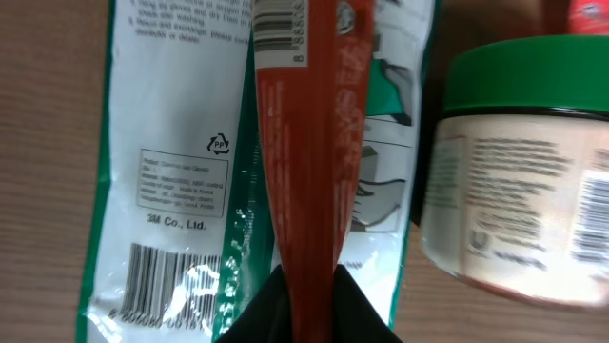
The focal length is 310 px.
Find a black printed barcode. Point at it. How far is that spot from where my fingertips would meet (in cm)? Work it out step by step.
Where the fingertips would meet: at (304, 281), depth ≈ 9.5 cm
Black printed barcode: at (591, 243), depth ≈ 9.2 cm
Ahead = object depth − fingertip depth = 9.2 − 9.5 = -0.3 cm
Right of the fingertips ≈ 8.7 cm
Down from the fingertips ≈ -1.2 cm
Distance = √(ahead² + right² + down²) = √((-0.3)² + 8.7² + (-1.2)²) = 8.8 cm
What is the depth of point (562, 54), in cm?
9.2
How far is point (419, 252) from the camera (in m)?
0.158
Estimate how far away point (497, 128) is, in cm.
10.0
